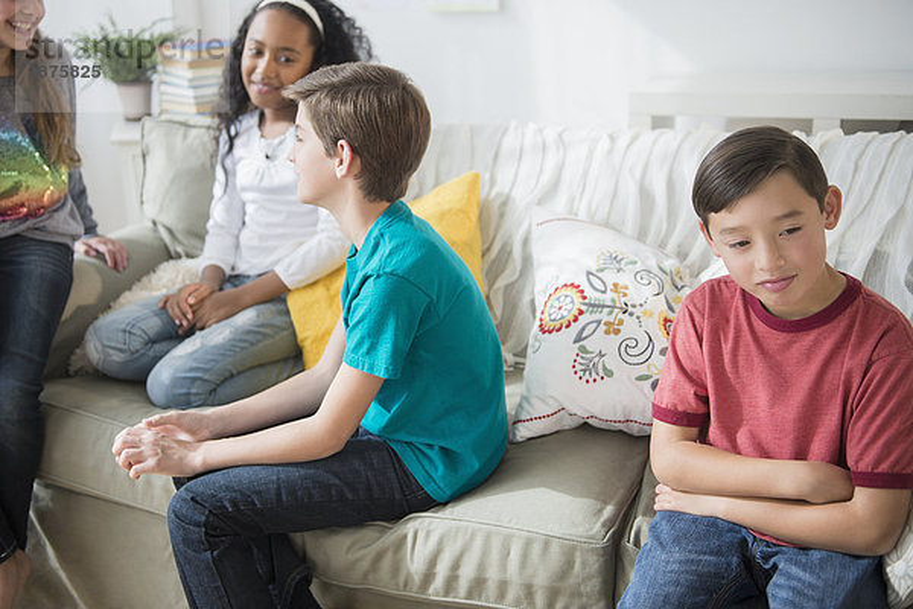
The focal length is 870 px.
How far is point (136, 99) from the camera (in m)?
2.455
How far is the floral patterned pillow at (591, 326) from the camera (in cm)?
141.6
